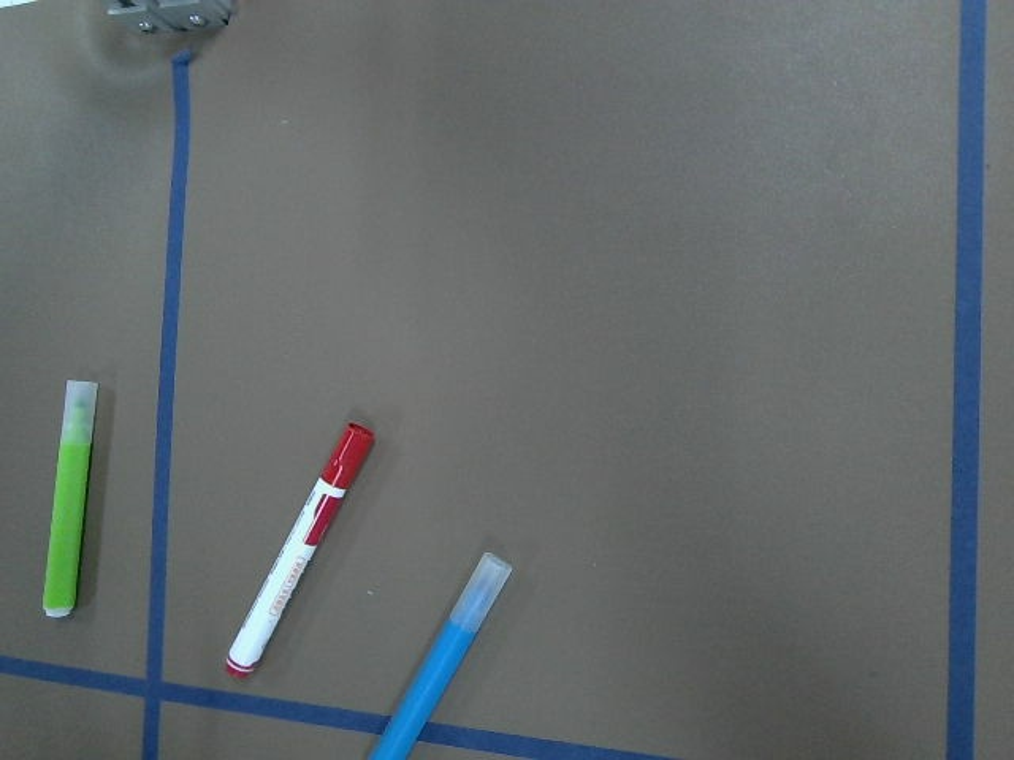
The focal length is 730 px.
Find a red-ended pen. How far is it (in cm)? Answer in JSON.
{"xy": [350, 452], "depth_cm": 36.7}
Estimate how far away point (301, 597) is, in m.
0.382
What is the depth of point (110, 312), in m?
0.423
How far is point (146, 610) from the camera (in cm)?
40.5
